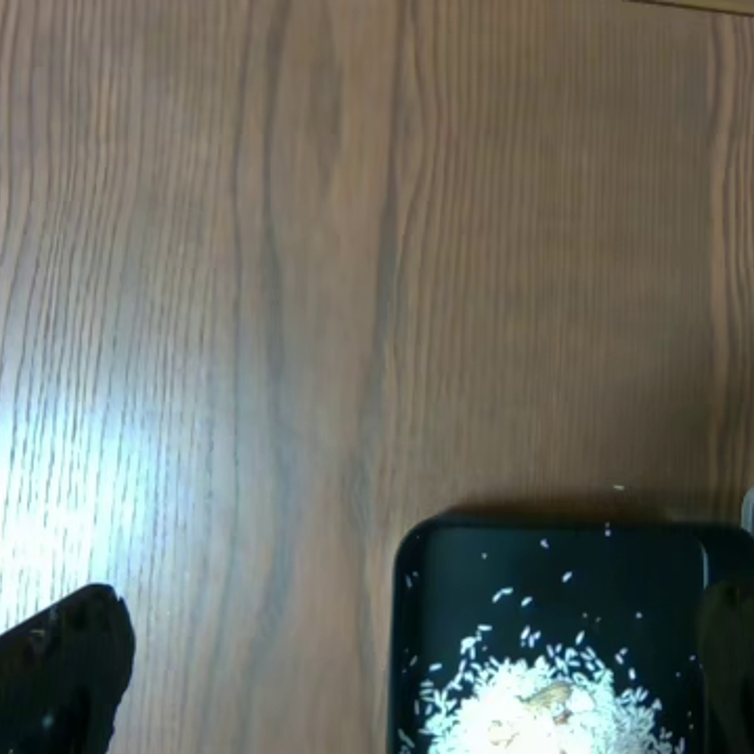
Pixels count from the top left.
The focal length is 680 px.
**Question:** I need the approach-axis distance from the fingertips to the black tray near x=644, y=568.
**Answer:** 21.6 cm.

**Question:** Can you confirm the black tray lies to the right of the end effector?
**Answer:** Yep.

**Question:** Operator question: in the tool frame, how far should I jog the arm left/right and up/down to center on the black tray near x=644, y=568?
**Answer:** Right: 12.8 cm, down: 18.3 cm.

